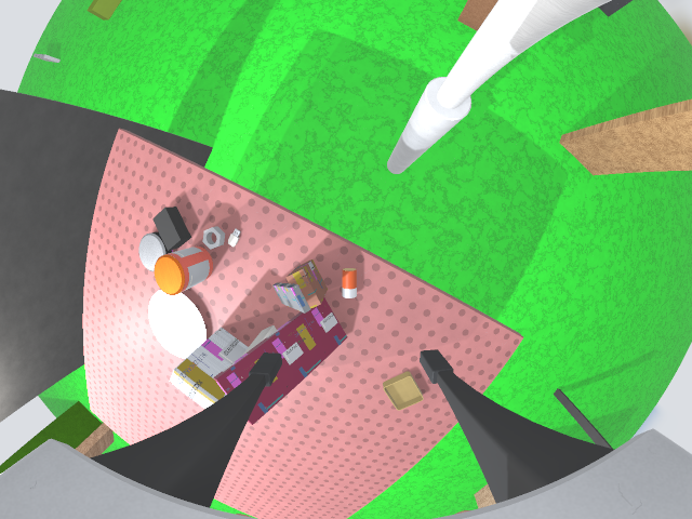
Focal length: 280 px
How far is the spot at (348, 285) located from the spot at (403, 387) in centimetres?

26.5 cm.

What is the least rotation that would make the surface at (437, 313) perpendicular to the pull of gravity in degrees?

0°.

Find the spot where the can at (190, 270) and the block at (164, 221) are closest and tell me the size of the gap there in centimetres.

1.8 cm.

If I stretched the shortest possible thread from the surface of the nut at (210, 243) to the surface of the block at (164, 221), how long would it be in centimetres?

4.2 cm.

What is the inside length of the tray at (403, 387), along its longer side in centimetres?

7.4 cm.

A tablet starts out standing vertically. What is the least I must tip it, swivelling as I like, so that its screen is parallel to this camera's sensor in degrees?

79°.

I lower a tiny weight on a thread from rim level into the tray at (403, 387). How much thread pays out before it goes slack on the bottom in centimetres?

1.7 cm.

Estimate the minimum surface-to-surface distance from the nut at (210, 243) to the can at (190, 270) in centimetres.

1.6 cm.

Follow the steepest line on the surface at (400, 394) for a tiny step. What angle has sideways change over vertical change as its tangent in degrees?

90°.

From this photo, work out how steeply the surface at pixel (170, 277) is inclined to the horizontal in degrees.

0°.

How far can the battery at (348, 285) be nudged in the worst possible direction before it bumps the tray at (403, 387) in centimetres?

20.2 cm.

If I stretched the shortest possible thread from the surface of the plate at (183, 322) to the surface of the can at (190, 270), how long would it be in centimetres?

4.1 cm.

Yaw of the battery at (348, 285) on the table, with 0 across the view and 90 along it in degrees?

89°.

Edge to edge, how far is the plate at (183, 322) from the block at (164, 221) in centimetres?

9.1 cm.

